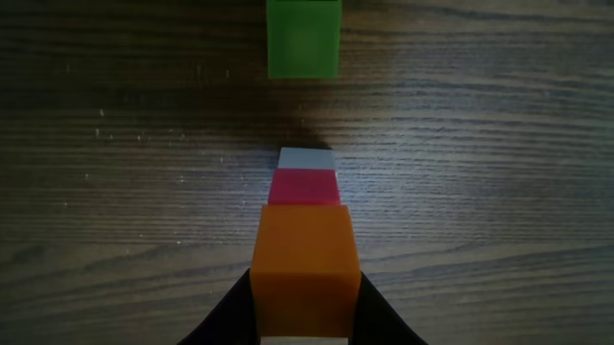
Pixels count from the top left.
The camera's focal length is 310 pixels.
I'd like to know the distance between the red cube seen at (305, 187) and the orange cube seen at (305, 259).
(a) 5.4 cm
(b) 3.6 cm
(c) 2.4 cm
b
Which of these is closer to the viewer: the orange cube seen at (305, 259) or the red cube seen at (305, 187)?
(a) the red cube
(b) the orange cube
b
Judging from the image, how far is the spot at pixel (187, 156) from the green cube seen at (303, 38)?
(a) 13.5 cm
(b) 8.4 cm
(c) 21.6 cm
(d) 5.3 cm
b
